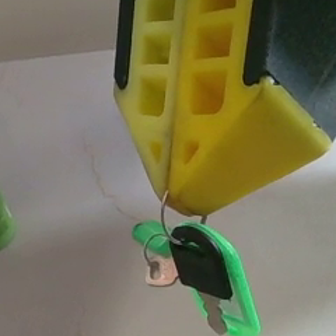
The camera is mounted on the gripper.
### If you measured from the camera, would the spot at (294, 27) or the keys located at (203, 266) be closer?
spot at (294, 27)

### If you measured from the camera, would the spot at (135, 233) or the spot at (239, 122) be closer?
spot at (239, 122)

### If you measured from the camera, would the spot at (31, 11) or the spot at (39, 102) be closer?
spot at (39, 102)

### If you measured from the camera, would the spot at (107, 21) or the spot at (148, 265) be closer?
spot at (148, 265)

### Can you measure the keys located at (203, 266) to the spot at (135, 233) (centimetres)?
26.2

### How far is the spot at (107, 21) from the spot at (239, 122) (centimetres)?
65.8

